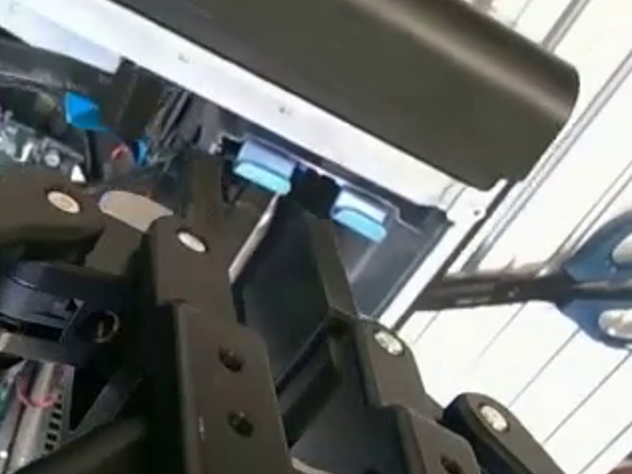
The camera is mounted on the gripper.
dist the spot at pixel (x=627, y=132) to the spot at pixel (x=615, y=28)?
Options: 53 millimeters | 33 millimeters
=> 53 millimeters
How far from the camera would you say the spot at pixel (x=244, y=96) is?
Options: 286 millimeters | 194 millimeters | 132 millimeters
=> 194 millimeters
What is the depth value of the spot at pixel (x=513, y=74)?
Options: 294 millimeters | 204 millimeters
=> 204 millimeters
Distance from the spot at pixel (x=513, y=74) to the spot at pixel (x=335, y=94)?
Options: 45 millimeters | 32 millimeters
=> 45 millimeters
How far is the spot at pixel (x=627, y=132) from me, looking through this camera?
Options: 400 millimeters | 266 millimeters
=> 400 millimeters
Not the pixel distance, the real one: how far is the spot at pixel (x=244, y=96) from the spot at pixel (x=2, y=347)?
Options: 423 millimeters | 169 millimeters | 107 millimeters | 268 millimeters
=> 107 millimeters
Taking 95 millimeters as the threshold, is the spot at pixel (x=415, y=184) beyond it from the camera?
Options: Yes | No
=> Yes
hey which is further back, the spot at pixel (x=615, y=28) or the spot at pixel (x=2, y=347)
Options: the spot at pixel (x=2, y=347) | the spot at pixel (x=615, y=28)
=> the spot at pixel (x=615, y=28)
